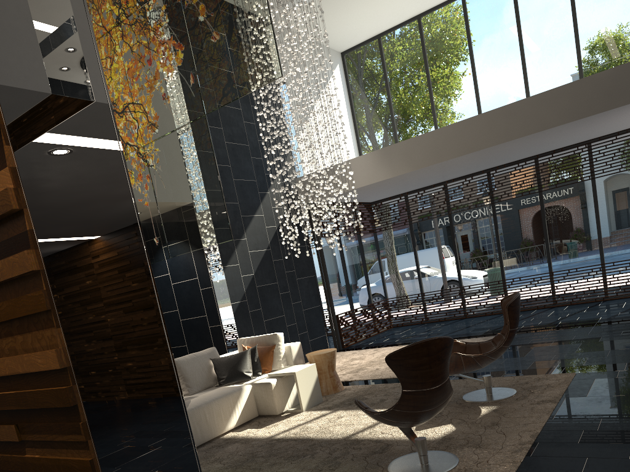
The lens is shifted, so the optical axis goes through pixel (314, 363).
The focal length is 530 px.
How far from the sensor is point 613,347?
5974 millimetres

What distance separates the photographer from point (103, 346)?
1.35 metres

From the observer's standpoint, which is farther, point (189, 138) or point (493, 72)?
point (493, 72)

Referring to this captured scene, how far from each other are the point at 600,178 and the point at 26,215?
10.2 m

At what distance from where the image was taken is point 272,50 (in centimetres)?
215

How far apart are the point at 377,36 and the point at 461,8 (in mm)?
1717

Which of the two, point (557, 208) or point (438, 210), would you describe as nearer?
point (557, 208)

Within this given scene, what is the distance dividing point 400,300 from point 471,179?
2.87 meters

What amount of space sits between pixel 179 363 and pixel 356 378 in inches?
93.4

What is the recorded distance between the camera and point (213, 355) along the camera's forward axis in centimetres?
633

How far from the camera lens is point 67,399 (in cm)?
127

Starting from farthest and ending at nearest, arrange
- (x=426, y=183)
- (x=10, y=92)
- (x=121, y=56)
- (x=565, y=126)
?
(x=426, y=183), (x=565, y=126), (x=121, y=56), (x=10, y=92)

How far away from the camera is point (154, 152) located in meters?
2.64

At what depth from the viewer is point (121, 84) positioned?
265cm

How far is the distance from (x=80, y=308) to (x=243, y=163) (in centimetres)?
773

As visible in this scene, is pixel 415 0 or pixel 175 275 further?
pixel 415 0

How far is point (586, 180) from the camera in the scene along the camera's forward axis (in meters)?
9.31

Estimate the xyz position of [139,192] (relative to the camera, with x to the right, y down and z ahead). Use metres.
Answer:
(-0.91, -0.89, 2.77)

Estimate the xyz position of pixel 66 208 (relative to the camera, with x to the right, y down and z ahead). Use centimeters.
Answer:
(-61, -38, 130)

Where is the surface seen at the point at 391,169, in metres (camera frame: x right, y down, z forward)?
(1.27, -3.21, 8.81)

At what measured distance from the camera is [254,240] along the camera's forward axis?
8480mm

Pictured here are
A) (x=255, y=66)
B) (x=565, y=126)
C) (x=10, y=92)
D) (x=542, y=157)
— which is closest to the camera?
(x=10, y=92)

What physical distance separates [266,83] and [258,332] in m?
6.27
